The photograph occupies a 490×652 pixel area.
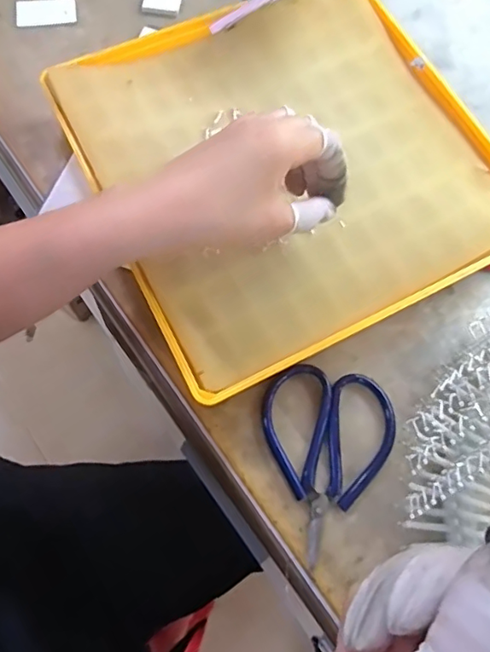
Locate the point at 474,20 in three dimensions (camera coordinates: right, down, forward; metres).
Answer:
(0.218, -0.292, 0.491)

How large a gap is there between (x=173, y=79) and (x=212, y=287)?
0.565 ft

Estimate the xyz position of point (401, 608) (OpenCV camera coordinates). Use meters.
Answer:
(0.050, 0.091, 0.179)

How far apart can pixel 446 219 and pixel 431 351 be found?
93 millimetres

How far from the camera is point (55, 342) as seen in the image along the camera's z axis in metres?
1.10

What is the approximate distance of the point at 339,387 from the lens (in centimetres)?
35.0

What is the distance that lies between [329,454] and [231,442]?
0.202 feet

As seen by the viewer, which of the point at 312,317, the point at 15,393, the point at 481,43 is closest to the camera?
the point at 312,317

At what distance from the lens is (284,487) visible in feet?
1.08

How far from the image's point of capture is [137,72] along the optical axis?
0.39 m

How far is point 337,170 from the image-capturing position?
0.31m

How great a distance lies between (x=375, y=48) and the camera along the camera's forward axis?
1.328 feet

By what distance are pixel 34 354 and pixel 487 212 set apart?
0.96m

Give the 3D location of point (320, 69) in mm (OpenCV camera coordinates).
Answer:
(59, -202, 402)

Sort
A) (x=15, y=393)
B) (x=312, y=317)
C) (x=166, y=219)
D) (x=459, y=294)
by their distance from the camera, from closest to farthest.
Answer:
1. (x=166, y=219)
2. (x=312, y=317)
3. (x=459, y=294)
4. (x=15, y=393)

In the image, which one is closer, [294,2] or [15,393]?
[294,2]

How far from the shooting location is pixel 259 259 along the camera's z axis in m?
0.35

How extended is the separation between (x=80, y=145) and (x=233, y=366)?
0.19 metres

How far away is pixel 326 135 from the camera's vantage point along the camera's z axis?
291mm

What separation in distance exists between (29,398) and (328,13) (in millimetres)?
925

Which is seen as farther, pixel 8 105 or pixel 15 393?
pixel 15 393

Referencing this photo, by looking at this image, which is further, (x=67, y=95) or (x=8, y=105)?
(x=8, y=105)

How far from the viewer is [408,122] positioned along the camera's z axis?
0.40 meters
